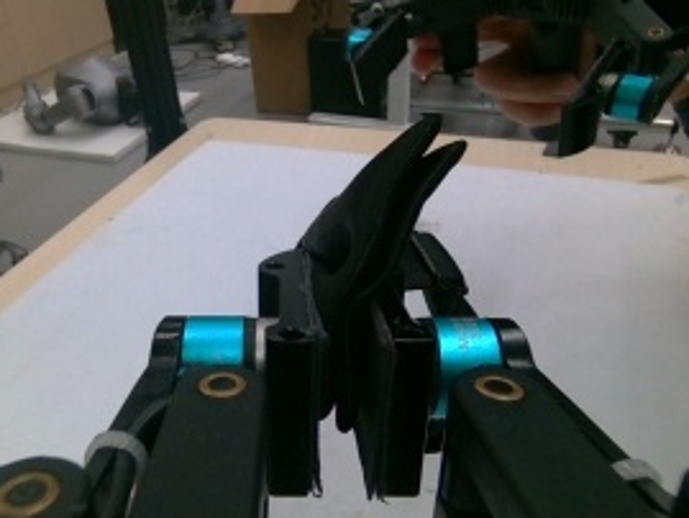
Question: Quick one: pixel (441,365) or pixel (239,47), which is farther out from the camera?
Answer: Pixel (239,47), it's more distant.

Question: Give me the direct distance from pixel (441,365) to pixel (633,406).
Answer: Straight line: 31.0 centimeters.

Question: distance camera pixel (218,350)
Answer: Approximately 8.4 centimeters.

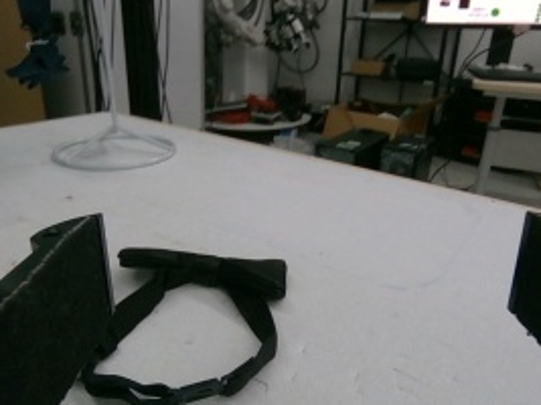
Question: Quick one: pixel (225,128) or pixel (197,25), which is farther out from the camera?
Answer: Pixel (225,128), it's more distant.

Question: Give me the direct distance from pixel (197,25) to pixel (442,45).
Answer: Straight line: 157.9 centimeters.

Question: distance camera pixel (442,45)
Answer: Approximately 282.8 centimeters.

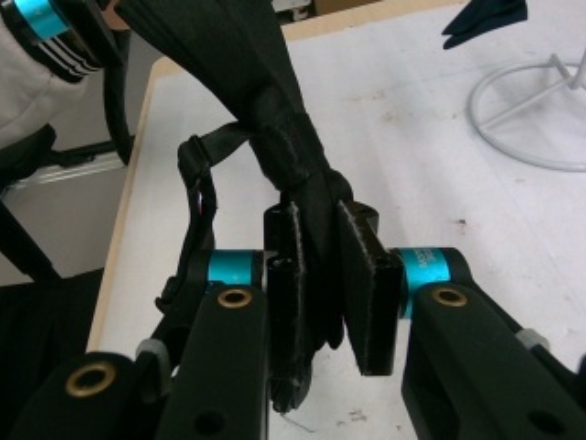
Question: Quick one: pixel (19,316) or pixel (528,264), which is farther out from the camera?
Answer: Pixel (19,316), it's more distant.

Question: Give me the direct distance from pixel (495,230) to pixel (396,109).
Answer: Straight line: 14.9 centimeters.

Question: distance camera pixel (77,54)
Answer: Approximately 27.1 centimeters.

